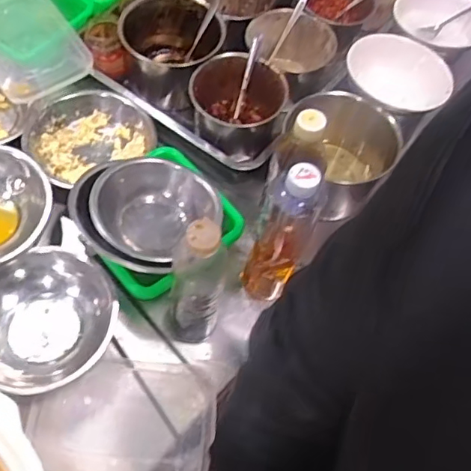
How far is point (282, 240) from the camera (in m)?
0.607
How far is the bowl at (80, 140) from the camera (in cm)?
81.9
